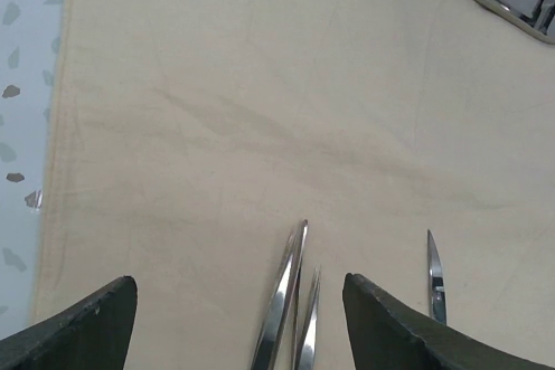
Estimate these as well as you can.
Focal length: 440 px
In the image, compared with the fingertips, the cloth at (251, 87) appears higher.
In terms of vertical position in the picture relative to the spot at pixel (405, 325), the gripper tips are further up.
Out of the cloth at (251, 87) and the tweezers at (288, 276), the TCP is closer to the tweezers.
